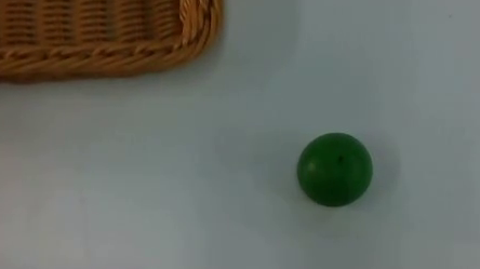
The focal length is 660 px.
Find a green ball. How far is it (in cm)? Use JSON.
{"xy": [334, 165], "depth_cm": 37.8}
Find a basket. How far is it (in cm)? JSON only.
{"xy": [27, 0], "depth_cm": 44.0}
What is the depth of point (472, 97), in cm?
43.2
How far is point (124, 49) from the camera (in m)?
0.375
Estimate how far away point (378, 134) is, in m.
0.423
